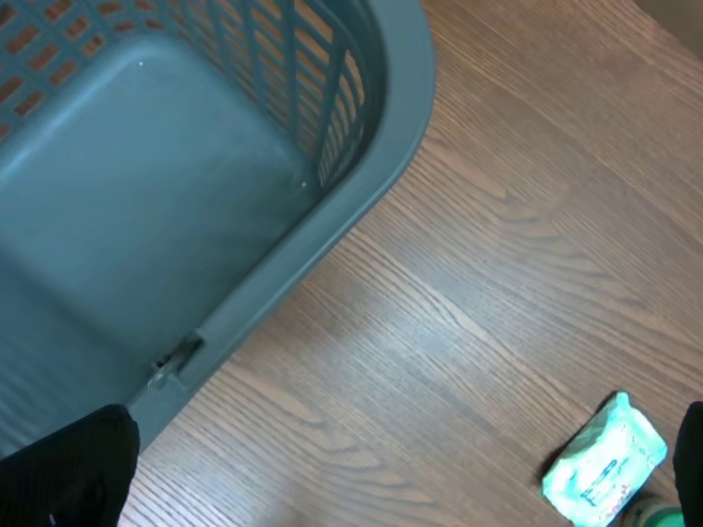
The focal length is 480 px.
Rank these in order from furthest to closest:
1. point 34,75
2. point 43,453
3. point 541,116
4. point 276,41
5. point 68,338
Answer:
1. point 541,116
2. point 68,338
3. point 34,75
4. point 276,41
5. point 43,453

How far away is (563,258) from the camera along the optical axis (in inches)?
18.30

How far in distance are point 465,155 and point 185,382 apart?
0.37 m

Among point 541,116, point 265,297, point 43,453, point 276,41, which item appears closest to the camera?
point 43,453

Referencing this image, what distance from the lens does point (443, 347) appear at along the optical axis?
0.46m

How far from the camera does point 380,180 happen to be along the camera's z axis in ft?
0.60

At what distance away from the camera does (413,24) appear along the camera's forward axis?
18.7 cm

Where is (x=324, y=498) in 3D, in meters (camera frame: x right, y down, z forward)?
(-0.025, 0.219, 0.445)

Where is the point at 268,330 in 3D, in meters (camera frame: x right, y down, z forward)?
(-0.076, 0.062, 0.452)

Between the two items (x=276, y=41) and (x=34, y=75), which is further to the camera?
(x=34, y=75)

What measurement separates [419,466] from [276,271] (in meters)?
0.34

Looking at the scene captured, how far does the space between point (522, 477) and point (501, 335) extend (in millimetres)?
140

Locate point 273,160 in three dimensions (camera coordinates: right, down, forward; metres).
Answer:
(-0.072, -0.097, 0.453)

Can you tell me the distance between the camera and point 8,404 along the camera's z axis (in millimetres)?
431

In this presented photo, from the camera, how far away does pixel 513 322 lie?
45.9 centimetres

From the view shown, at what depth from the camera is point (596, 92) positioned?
0.48 m

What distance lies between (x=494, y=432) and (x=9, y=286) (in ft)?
1.51

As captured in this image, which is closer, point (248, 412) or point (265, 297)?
point (265, 297)

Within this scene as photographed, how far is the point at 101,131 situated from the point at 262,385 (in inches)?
10.83

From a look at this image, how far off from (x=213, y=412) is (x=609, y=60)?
0.53 metres

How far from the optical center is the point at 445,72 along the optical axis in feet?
1.55

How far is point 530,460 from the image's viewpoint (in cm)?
45.2

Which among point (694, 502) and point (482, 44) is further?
point (482, 44)
